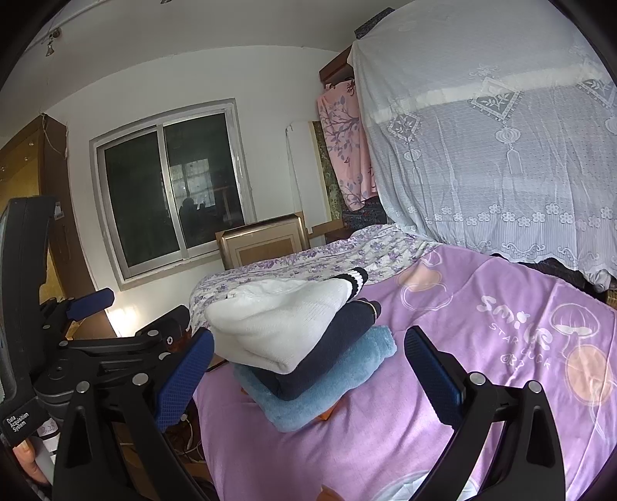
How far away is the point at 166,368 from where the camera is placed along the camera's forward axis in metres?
0.073

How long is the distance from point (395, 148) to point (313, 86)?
1.139 metres

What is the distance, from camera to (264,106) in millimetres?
1476

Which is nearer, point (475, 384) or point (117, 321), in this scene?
point (475, 384)

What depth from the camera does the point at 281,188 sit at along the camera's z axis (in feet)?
5.661

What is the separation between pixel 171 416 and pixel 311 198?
182.2 cm

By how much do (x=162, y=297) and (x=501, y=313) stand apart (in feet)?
6.518

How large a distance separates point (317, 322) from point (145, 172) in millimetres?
1778

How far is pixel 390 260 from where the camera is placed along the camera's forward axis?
2.881ft

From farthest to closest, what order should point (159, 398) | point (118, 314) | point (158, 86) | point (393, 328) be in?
1. point (118, 314)
2. point (158, 86)
3. point (393, 328)
4. point (159, 398)

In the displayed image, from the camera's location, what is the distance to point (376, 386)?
0.345 meters

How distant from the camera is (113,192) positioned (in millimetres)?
1271

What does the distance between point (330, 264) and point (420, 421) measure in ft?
2.356

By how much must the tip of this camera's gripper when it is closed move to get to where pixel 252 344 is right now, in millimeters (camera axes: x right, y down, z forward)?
(-73, 65, 147)

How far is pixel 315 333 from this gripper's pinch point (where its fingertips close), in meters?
0.157

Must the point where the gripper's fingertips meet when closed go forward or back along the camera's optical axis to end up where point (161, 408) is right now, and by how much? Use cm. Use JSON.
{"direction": "back", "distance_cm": 7.1}

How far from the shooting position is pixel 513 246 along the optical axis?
1.981ft

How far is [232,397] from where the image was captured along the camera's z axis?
374mm

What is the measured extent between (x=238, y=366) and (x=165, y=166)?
5.448 feet

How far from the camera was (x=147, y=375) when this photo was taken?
6.6 cm

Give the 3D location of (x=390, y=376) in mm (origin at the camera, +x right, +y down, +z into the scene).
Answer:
(137, 194, 356)

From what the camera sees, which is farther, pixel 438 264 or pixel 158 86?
pixel 158 86

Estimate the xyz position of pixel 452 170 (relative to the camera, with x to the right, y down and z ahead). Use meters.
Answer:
(0.542, -0.352, 0.742)

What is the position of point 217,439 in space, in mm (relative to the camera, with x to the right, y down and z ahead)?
(-153, 291, 288)

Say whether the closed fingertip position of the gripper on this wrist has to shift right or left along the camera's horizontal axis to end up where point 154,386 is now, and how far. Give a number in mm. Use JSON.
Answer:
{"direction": "left", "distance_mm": 56}

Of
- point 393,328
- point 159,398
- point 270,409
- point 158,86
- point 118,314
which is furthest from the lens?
point 118,314

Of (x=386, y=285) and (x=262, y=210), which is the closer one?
(x=386, y=285)
